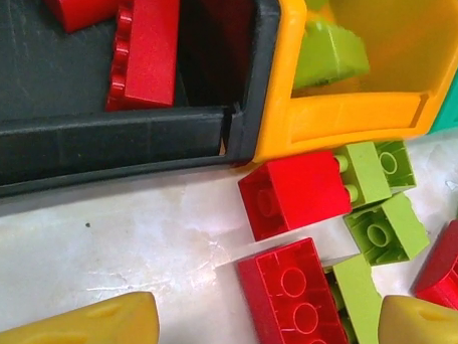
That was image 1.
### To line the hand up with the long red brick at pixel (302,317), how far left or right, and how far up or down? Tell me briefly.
You'd go 1.5 centimeters right and 6.3 centimeters down.

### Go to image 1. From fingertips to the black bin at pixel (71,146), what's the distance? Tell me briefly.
It's 8.7 centimeters.

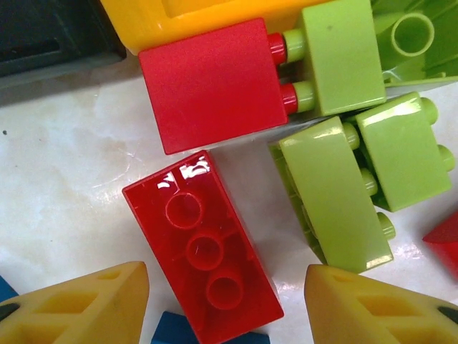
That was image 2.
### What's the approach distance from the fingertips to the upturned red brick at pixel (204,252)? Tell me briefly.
Approx. 0.9 centimeters.

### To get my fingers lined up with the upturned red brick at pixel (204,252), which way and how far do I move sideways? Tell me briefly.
Close to 0.8 centimeters left.

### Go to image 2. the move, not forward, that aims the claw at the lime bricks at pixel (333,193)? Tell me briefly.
Move the gripper 3.2 centimeters right and 3.0 centimeters up.

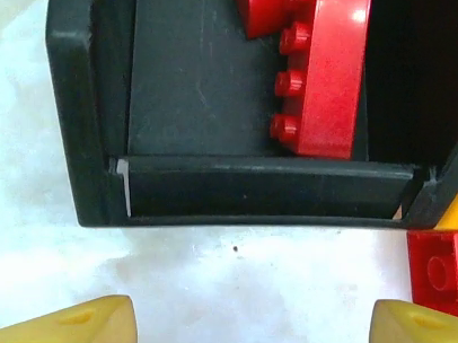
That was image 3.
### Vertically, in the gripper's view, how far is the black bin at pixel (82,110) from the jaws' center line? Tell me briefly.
Around 3.5 centimeters up, I think.

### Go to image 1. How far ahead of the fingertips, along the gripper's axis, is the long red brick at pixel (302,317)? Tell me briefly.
5.9 centimeters more.

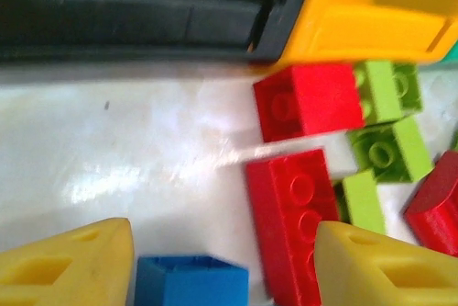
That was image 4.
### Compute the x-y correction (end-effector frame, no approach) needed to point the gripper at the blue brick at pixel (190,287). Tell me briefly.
Just 1.1 centimeters left and 3.2 centimeters down.

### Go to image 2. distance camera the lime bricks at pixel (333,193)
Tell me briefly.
Roughly 8.5 centimeters from the viewpoint.

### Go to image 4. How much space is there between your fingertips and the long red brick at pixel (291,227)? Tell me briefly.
approx 6.7 centimeters

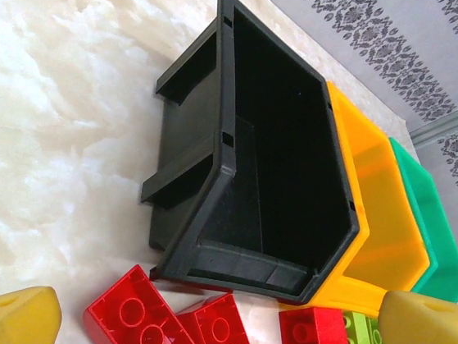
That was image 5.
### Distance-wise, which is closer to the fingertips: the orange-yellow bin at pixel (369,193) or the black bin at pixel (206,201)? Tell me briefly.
The black bin, it's closer.

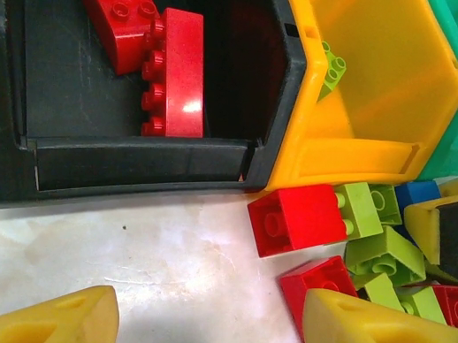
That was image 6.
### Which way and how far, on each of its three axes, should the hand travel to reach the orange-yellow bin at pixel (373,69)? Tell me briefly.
Head 11.5 centimeters right, 3.4 centimeters up and 18.6 centimeters forward.

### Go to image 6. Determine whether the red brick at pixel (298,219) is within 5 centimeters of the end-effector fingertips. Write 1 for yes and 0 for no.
0

